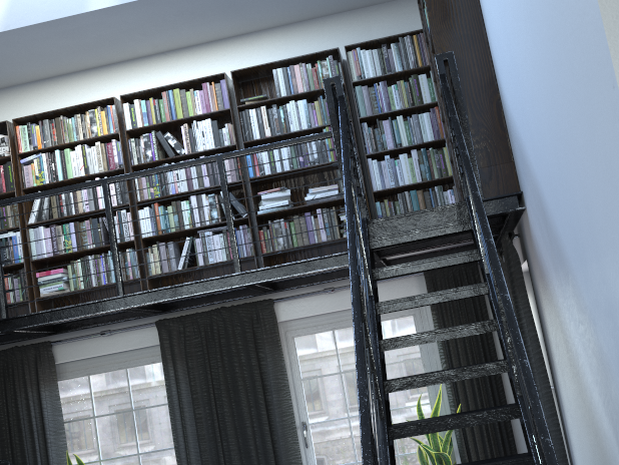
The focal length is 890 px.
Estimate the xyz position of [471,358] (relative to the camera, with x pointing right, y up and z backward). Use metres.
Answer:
(1.19, -0.92, -6.49)

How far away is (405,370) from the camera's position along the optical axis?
6.79 meters

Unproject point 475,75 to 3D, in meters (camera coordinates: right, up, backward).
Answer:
(0.90, 0.85, -4.79)

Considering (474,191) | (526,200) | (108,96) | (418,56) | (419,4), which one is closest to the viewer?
(474,191)

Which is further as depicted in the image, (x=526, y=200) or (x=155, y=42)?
(x=155, y=42)

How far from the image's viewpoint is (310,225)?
21.7 feet

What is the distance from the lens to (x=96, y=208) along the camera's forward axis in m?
6.92

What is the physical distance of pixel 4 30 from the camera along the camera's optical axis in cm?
635

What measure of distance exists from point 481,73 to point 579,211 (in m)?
1.96

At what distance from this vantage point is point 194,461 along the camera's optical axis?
264 inches

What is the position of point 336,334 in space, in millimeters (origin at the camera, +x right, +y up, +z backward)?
(207, -789, -6905)

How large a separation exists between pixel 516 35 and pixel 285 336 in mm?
3807

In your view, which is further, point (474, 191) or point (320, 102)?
point (320, 102)

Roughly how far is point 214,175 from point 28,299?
5.64ft

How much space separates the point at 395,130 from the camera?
6610mm

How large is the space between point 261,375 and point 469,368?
3253mm

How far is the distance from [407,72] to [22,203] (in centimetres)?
319

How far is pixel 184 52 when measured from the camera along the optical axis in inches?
285

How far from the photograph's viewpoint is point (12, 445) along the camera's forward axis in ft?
22.9

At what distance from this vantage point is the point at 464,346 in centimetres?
652

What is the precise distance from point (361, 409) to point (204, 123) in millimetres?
4222

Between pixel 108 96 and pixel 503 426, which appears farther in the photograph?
pixel 108 96

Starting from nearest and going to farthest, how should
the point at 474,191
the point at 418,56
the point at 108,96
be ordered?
the point at 474,191 < the point at 418,56 < the point at 108,96
